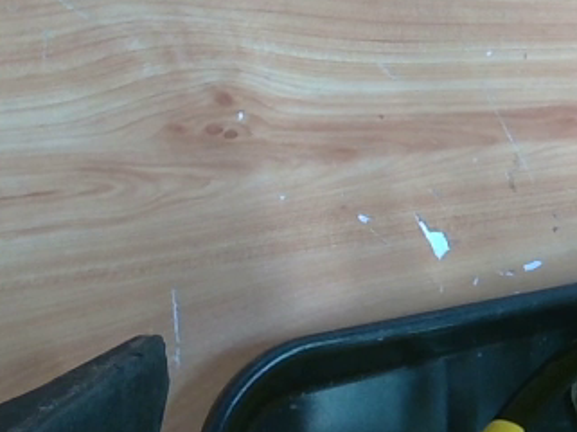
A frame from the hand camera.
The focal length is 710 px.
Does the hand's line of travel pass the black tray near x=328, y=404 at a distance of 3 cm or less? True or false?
False.
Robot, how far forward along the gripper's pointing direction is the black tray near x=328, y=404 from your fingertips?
27 mm.
